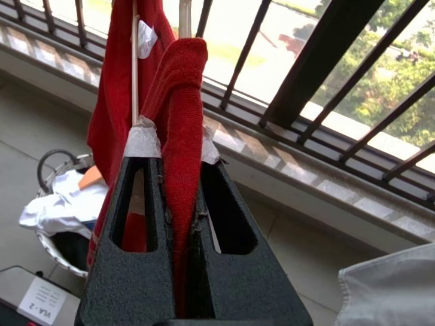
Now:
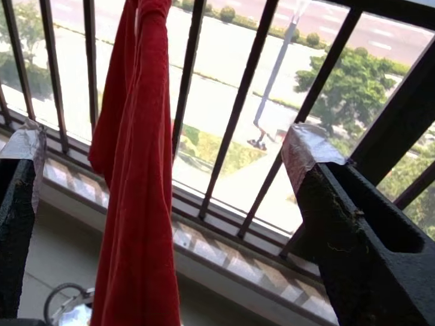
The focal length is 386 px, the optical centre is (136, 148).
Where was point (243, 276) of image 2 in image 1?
[226, 145]
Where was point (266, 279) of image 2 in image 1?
[246, 147]
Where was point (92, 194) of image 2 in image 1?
[80, 73]
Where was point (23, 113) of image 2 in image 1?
out of view
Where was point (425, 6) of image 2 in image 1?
out of view
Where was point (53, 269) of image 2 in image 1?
[47, 148]
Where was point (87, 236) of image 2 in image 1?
[76, 117]
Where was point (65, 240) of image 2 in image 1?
[57, 123]
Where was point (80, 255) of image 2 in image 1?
[72, 135]
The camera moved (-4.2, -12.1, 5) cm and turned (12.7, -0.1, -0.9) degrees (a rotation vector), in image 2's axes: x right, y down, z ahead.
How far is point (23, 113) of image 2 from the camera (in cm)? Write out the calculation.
Match in image 1: out of view, so can't triangulate
Estimated depth ~ 147.1 cm
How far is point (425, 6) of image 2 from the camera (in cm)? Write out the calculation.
Match in image 1: out of view, so can't triangulate
Estimated depth ~ 52.5 cm
